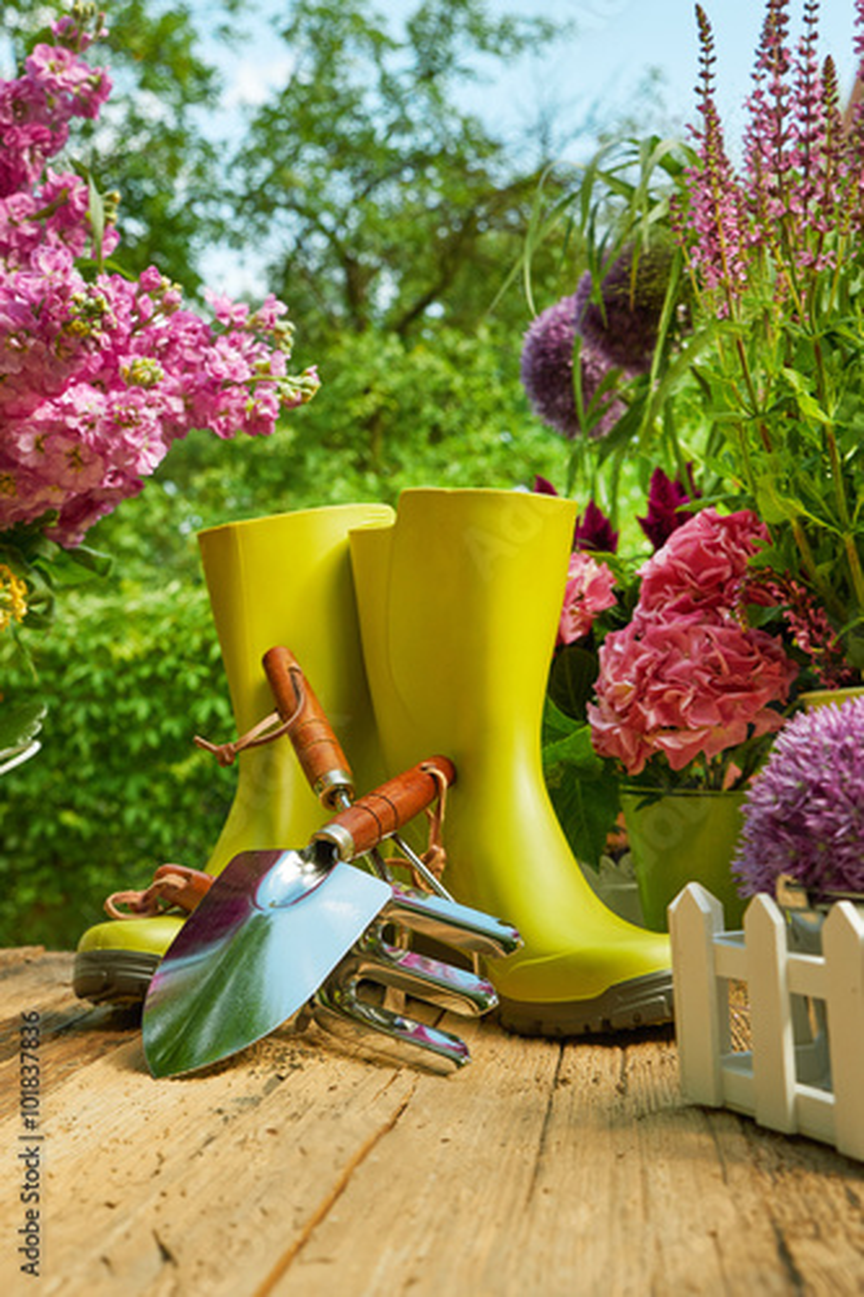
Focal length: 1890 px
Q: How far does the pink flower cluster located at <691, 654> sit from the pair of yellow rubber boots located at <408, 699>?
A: The distance separating the pair of yellow rubber boots located at <408, 699> and the pink flower cluster located at <691, 654> is roughly 6.6 inches.
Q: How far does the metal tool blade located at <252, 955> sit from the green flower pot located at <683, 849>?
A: The distance separating the green flower pot located at <683, 849> and the metal tool blade located at <252, 955> is roughly 12.0 inches.
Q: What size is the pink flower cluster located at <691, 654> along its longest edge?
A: The estimate for the length of the pink flower cluster located at <691, 654> is 6.3 inches.
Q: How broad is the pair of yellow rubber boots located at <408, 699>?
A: The pair of yellow rubber boots located at <408, 699> is roughly 12.4 inches across.
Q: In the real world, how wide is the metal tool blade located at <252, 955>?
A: A grasp on the metal tool blade located at <252, 955> requires a jaw opening of about 2.9 inches.
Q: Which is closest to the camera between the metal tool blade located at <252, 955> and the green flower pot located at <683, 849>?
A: Between the metal tool blade located at <252, 955> and the green flower pot located at <683, 849>, the one that comes first in depth is the metal tool blade.
